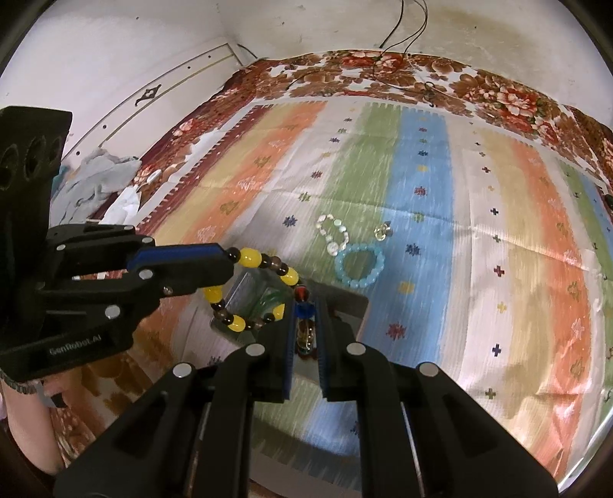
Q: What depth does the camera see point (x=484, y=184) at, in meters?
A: 0.334
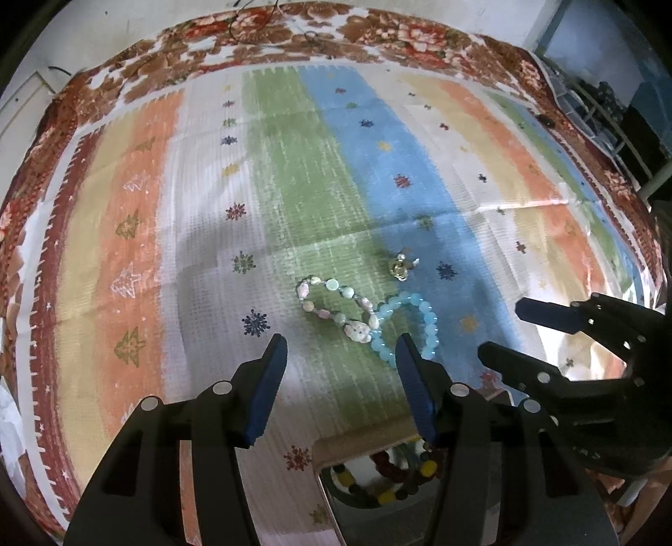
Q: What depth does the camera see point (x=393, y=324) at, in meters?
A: 0.218
